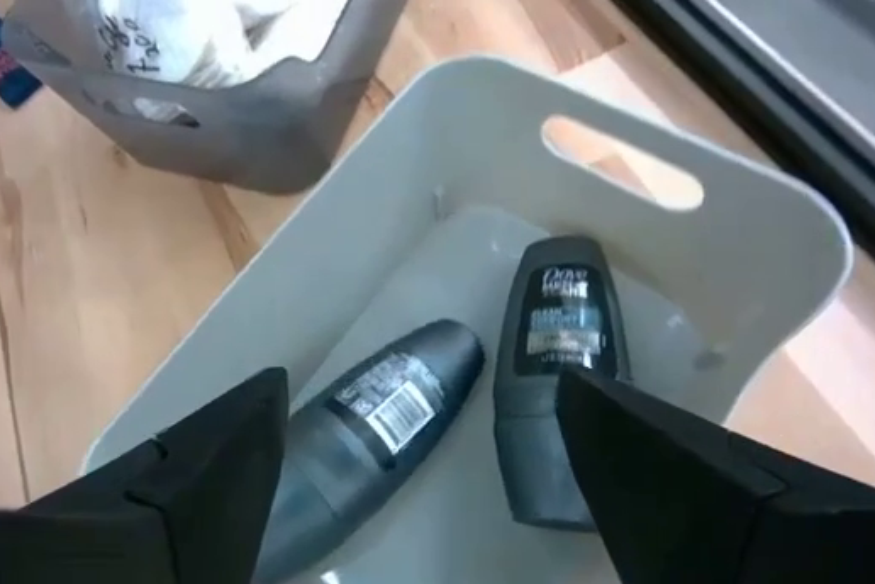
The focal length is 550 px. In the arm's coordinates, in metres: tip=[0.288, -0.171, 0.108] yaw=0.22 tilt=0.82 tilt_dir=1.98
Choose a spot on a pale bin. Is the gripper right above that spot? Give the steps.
Pale bin: at (724, 202)
Spot straight below the gripper: (467, 477)
Offset right in the image ~ 0.087 m
Offset up in the image ~ 0.071 m
Image right, in the arm's axes = (cos(yaw), sin(yaw)) = (cos(0.22), sin(0.22)) = (0.976, 0.218)
Image up, in the arm's axes = (-sin(yaw), cos(yaw)) = (-0.218, 0.976)
Move = offset right * image right + offset up * image up = 0.087 * (0.976, 0.218) + 0.071 * (-0.218, 0.976) = (0.069, 0.088) m
Target = tip + move = (0.288, -0.171) + (0.069, 0.088) = (0.357, -0.083) m
Distance to move = sqrt(0.069**2 + 0.088**2) = 0.112 m
Lined up (within 0.02 m)? 0.112 >= 0.02, so no
